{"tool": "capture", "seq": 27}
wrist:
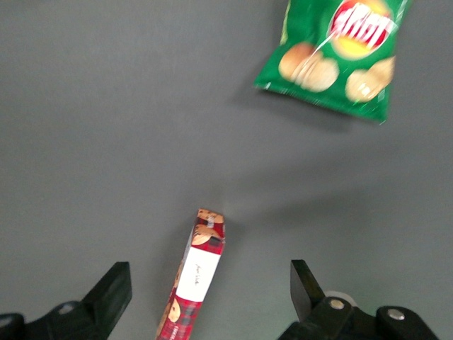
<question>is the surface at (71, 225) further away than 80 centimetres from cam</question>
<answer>No.</answer>
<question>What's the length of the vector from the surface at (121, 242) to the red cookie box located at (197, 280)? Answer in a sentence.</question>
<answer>The red cookie box located at (197, 280) lies at a distance from the surface at (121, 242) of about 15.2 centimetres.</answer>
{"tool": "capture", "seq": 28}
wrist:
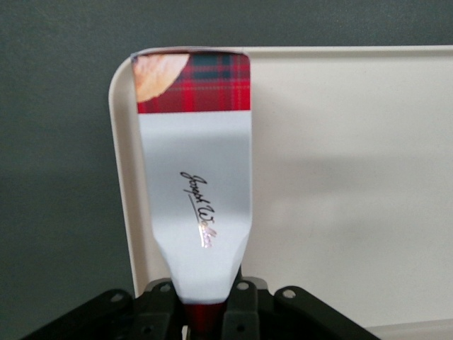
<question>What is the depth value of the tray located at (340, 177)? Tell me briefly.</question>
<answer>The depth of the tray located at (340, 177) is 22.5 centimetres.</answer>
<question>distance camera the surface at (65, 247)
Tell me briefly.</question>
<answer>The depth of the surface at (65, 247) is 21.8 centimetres.</answer>
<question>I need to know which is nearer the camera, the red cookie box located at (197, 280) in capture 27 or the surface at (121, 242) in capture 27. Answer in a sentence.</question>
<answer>Comparing the red cookie box located at (197, 280) in capture 27 with the surface at (121, 242) in capture 27, the nearer to the camera is the red cookie box located at (197, 280) in capture 27.</answer>
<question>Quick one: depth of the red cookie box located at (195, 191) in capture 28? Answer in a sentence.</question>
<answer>The photo places the red cookie box located at (195, 191) in capture 28 at a depth of 11.2 centimetres.</answer>
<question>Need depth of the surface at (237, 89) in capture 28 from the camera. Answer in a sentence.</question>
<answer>The distance between the lens and the surface at (237, 89) in capture 28 is 10.1 centimetres.</answer>
